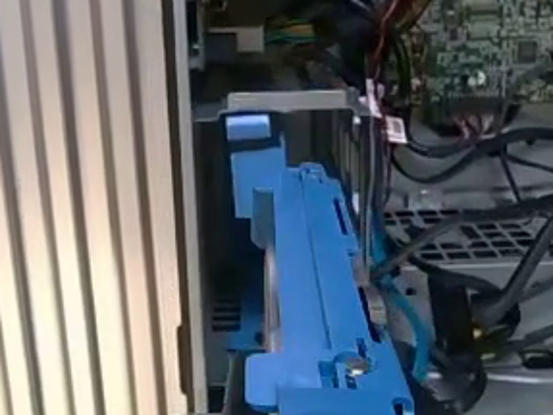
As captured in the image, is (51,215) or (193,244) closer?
(193,244)

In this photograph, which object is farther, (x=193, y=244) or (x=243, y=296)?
(x=243, y=296)

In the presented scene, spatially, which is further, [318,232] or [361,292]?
[318,232]

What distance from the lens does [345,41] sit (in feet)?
1.199

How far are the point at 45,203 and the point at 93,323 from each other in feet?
0.284

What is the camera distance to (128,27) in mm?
450

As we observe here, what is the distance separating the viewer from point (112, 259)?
0.492 metres

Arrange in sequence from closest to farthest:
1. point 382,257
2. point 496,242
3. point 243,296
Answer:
1. point 243,296
2. point 382,257
3. point 496,242

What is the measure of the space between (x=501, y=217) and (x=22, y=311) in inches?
12.06

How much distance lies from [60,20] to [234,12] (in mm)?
159

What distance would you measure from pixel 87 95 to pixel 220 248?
179 millimetres

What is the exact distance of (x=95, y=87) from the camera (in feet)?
1.500

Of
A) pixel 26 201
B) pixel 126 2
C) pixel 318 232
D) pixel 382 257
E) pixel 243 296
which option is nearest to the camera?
pixel 318 232

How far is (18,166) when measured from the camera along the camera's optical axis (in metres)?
0.468

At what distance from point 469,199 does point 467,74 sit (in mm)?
76

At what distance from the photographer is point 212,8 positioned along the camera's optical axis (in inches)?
12.10

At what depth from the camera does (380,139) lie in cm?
38.1

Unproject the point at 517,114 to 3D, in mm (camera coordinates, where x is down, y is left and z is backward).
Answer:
(-54, -140, -445)

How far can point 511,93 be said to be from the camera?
1.430ft

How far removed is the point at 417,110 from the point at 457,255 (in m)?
0.093

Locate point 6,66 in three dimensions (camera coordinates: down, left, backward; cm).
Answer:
(-8.5, 16.2, -45.1)

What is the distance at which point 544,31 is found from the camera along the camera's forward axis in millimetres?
426

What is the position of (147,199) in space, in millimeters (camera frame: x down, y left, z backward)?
(-5, 81, -482)
